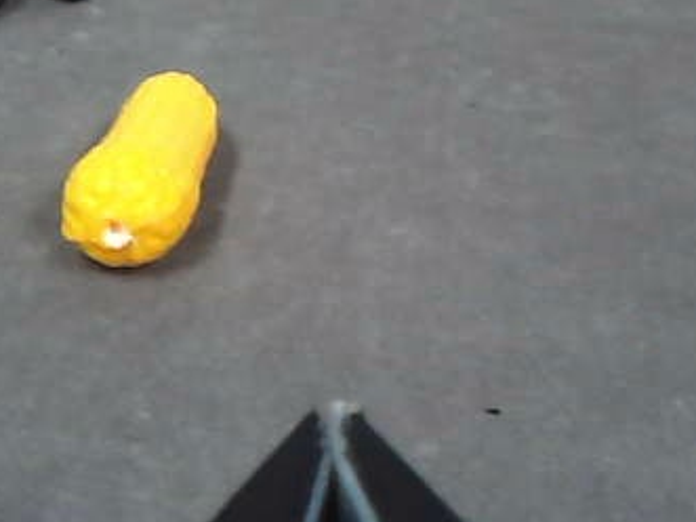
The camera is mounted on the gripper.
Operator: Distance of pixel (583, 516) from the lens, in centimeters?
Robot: Approx. 27.8 centimeters
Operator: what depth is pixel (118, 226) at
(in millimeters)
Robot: Approx. 327 millimeters
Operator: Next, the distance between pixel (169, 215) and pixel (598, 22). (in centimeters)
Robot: Approx. 41.4 centimeters
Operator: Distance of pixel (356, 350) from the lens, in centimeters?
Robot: Approx. 32.7 centimeters
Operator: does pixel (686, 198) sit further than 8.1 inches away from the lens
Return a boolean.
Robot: True
